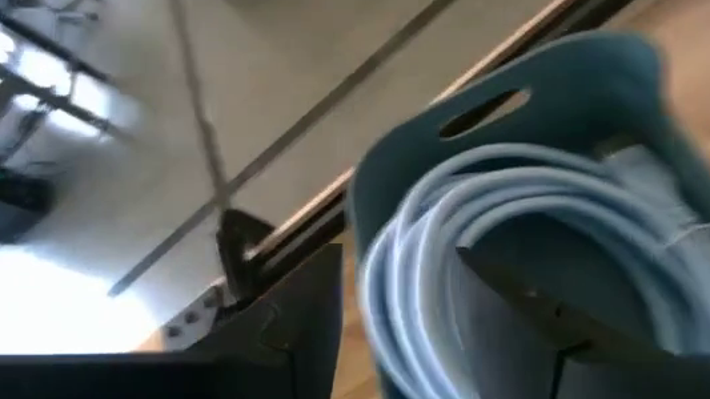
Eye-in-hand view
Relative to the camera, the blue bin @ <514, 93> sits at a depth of 0.223 meters.
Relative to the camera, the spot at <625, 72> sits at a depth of 0.187 meters.
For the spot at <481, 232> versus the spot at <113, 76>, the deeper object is the spot at <113, 76>.
